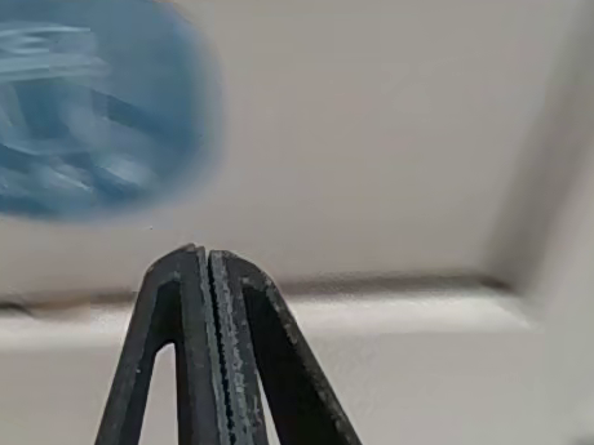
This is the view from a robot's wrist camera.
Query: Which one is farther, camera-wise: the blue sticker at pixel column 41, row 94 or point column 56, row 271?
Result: Point column 56, row 271
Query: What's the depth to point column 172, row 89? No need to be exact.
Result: 10 inches
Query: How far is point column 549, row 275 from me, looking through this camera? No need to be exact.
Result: 13 inches
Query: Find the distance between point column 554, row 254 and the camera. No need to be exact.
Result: 12 inches
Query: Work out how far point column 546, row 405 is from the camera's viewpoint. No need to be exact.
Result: 16 inches
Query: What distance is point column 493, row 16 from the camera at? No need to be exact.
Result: 10 inches
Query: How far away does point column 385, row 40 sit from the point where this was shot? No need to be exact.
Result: 10 inches
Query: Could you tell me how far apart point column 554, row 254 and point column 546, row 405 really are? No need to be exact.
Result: 4 inches
